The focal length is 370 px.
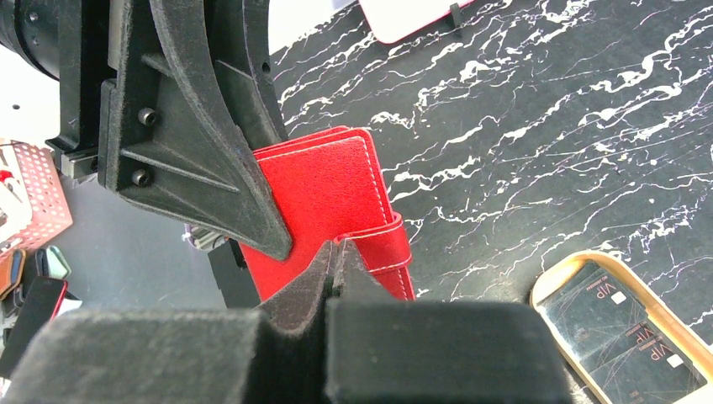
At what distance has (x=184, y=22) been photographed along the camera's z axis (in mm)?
124

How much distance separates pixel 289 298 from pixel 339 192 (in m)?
0.071

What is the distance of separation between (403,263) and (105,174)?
130 millimetres

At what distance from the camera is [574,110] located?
0.472m

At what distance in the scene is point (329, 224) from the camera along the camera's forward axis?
0.512 feet

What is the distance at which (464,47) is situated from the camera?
1.816ft

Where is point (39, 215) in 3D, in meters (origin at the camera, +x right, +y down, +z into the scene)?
(-0.565, 0.018, 0.640)

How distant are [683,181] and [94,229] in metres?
0.891

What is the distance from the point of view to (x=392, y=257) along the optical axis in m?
0.154

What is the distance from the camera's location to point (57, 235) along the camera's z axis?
26.92 inches

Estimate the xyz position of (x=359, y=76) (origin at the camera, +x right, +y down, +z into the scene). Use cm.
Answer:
(0.4, -21.1, 59.4)

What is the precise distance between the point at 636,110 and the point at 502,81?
16.8 cm

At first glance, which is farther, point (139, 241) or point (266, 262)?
point (139, 241)

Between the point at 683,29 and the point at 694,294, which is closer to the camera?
the point at 694,294

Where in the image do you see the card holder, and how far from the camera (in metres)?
(324, 189), 0.151 metres

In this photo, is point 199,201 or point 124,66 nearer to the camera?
point 124,66

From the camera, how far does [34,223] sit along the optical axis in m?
0.636

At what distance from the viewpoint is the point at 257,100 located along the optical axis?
6.41 inches
